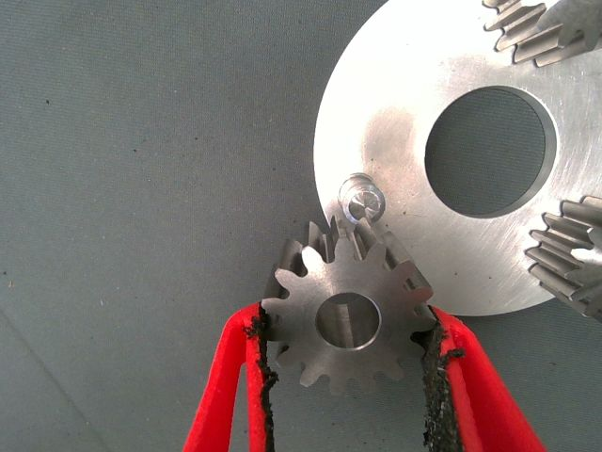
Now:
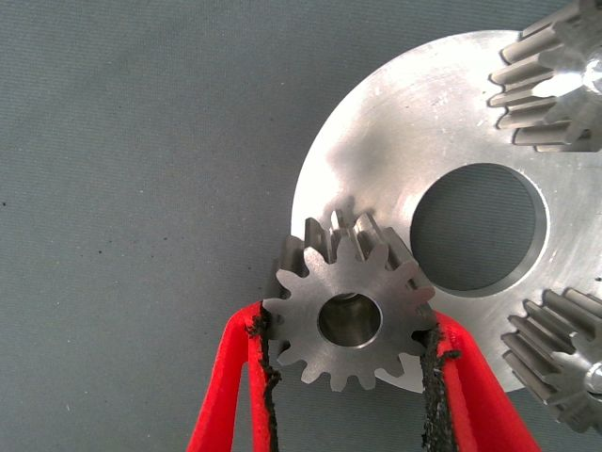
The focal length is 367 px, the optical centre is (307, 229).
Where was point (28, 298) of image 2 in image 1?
[69, 207]
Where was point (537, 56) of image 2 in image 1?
out of view
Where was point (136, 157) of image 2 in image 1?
[172, 75]
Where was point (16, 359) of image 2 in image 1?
[58, 265]
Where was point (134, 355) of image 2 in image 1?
[164, 265]
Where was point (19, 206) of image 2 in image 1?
[63, 120]
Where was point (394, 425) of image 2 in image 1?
hidden
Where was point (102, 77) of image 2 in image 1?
out of view
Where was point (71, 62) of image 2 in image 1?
out of view
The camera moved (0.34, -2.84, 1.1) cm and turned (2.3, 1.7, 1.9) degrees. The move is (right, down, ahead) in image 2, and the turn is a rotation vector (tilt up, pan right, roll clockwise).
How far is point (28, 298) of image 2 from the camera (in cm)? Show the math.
Same point in image 1: (69, 207)
Lens distortion: small
Corrected for the turn = (69, 207) rotated by (-2.3, -1.7, -1.9) degrees = (53, 230)
Shift in y = 230 - 298 = -68 px
Pixels from centre = 230 - 229 = 1 px
Depth = (focal length × move down - pixels from centre × move ahead) / shift = (367 × (-2.84) - 1 × 1.1) / (-68) = (-1042.28 - 1.1) / (-68) = -1043.38 / (-68) = 15.3 cm
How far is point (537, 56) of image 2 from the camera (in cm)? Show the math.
Same point in image 1: out of view, so can't triangulate
Depth by eye ≈ 10.3 cm
